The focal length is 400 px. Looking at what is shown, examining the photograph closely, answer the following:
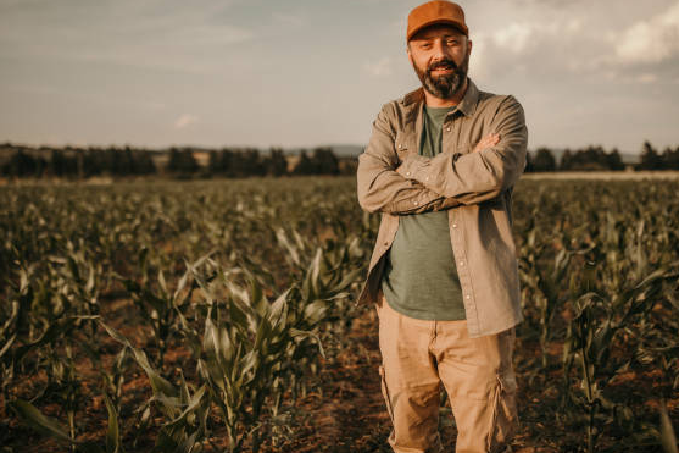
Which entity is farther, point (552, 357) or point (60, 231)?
point (60, 231)

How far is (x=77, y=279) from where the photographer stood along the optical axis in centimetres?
375

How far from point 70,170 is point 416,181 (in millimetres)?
78705

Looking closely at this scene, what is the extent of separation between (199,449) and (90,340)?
113 inches

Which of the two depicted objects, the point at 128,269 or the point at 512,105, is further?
the point at 128,269

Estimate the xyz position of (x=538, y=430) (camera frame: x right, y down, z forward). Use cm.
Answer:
(150, 153, 301)

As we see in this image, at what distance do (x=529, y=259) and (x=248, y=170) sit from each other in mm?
72843

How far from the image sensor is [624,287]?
14.5 ft

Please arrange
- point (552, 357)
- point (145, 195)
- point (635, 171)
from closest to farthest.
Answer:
point (552, 357), point (145, 195), point (635, 171)

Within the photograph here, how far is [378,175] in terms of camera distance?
7.11 feet

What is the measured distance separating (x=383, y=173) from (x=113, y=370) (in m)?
2.21

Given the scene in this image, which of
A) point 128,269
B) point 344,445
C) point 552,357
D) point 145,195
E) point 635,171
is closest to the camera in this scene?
point 344,445

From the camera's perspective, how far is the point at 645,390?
11.3ft

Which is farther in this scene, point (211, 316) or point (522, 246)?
point (522, 246)

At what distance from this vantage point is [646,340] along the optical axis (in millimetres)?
3476

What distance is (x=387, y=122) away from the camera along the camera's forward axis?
7.38 feet

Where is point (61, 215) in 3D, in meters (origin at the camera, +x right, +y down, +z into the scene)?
(-7.95, -0.32, 11.55)

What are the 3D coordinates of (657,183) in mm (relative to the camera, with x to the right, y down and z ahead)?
(17574, -2361, 22009)

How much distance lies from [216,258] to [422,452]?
22.0 ft

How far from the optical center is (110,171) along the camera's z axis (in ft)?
220

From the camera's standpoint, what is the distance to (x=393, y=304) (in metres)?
2.11

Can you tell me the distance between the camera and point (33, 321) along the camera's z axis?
4046 mm

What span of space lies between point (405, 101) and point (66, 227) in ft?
33.7
